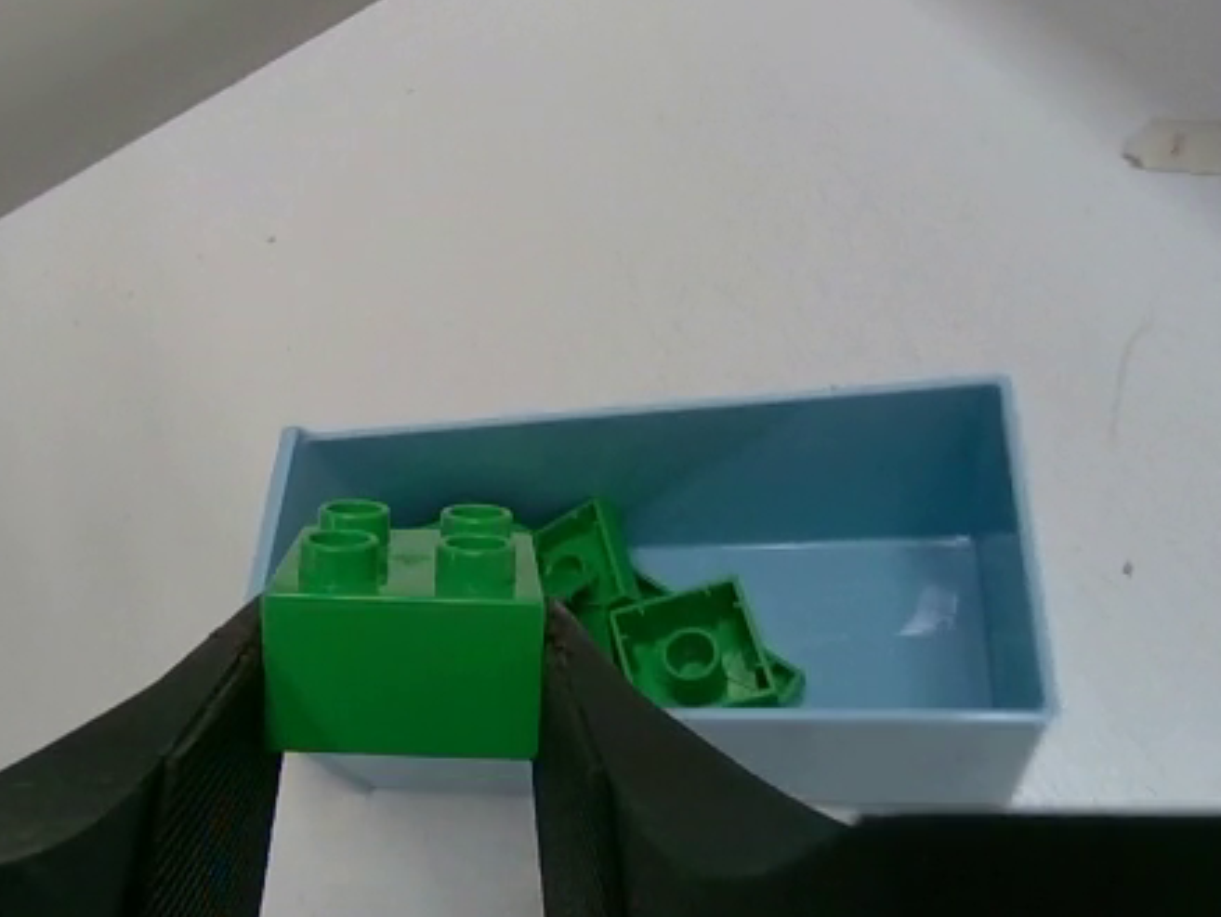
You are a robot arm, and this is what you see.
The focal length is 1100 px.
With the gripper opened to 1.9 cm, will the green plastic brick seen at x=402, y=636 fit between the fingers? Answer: no
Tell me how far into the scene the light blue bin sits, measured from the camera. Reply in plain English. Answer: The photo places the light blue bin at a depth of 27.5 cm.
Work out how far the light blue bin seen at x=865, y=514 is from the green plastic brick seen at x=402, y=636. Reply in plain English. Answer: The vector from the light blue bin seen at x=865, y=514 to the green plastic brick seen at x=402, y=636 has a length of 18.7 cm.
